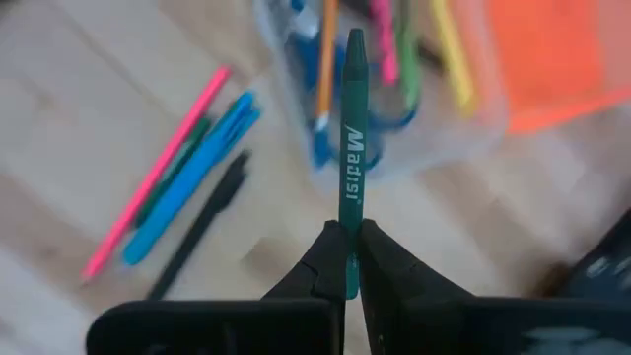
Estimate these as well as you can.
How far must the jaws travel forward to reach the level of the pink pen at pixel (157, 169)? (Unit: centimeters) Approximately 9.8 cm
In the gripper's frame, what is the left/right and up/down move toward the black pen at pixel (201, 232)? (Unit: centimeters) 8.7 cm to the left, then 5.2 cm down
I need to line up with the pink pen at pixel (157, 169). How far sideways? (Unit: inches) 4.4 in to the left
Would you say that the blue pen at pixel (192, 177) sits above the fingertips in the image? Yep
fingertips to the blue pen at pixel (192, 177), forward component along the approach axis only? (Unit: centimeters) Approximately 9.5 cm
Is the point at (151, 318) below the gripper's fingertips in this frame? Yep
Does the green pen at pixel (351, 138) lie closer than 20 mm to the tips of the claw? Nope
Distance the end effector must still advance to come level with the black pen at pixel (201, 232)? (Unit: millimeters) Approximately 91 mm
